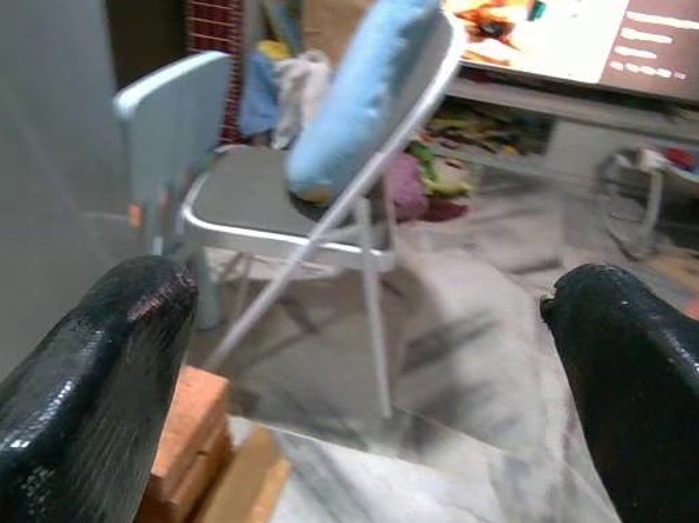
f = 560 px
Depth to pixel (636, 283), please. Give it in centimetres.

around 9.4 cm

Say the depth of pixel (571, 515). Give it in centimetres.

around 102.4 cm

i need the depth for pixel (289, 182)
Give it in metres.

around 1.024 m

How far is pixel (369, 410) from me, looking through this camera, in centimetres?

around 114.9 cm

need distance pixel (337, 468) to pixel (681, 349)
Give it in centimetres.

around 102.3 cm

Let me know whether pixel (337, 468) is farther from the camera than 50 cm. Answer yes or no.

yes

